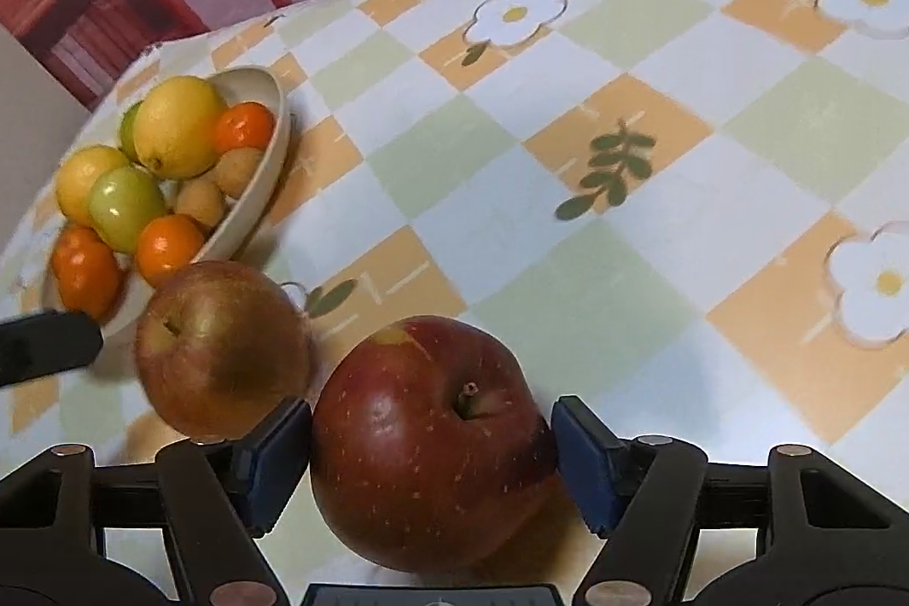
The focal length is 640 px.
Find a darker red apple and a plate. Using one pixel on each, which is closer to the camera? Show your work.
Darker red apple: at (432, 451), depth ≈ 11.6 cm
Plate: at (265, 170), depth ≈ 28.8 cm
Depths: 11.6 < 28.8
Answer: darker red apple
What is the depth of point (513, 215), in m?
0.23
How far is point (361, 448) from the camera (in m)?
0.12
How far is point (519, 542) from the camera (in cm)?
16.3
